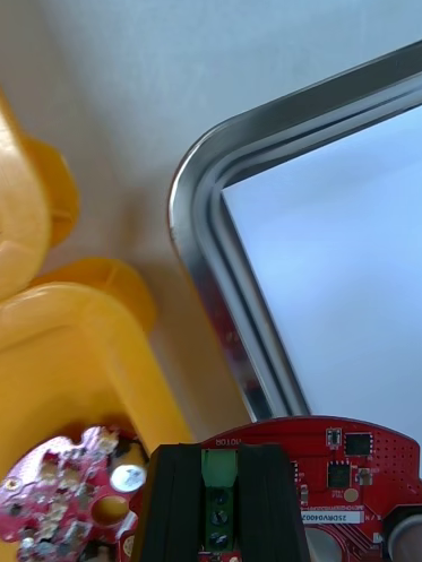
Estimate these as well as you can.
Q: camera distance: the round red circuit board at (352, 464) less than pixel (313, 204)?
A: yes
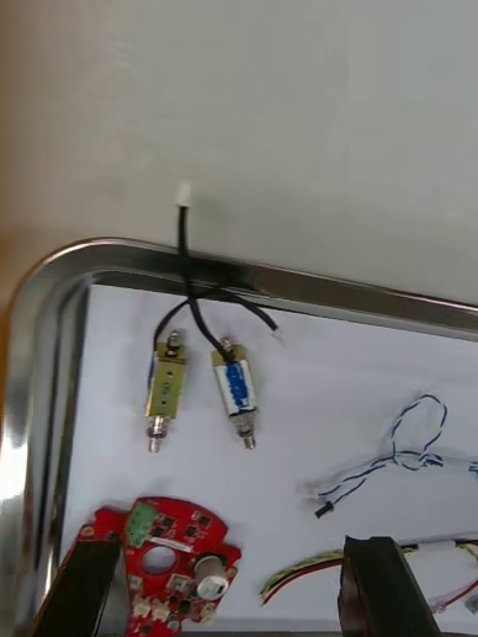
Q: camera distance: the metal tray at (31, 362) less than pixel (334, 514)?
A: yes
